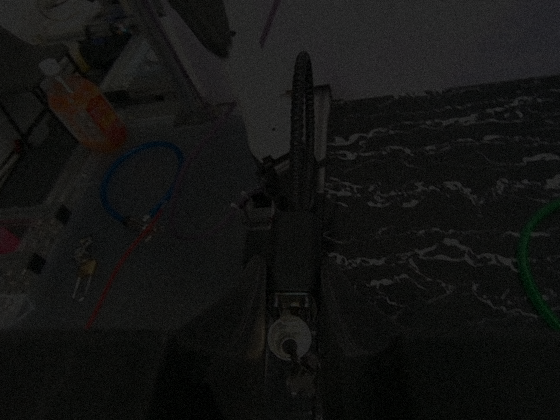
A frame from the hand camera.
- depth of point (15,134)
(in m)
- 2.386 m
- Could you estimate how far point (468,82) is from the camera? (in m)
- 0.718 m
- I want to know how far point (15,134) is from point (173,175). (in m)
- 2.185 m
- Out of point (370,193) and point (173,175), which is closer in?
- Point (370,193)
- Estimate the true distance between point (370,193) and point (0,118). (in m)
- 2.496 m
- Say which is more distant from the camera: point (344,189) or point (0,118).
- Point (0,118)
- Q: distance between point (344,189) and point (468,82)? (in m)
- 0.346 m
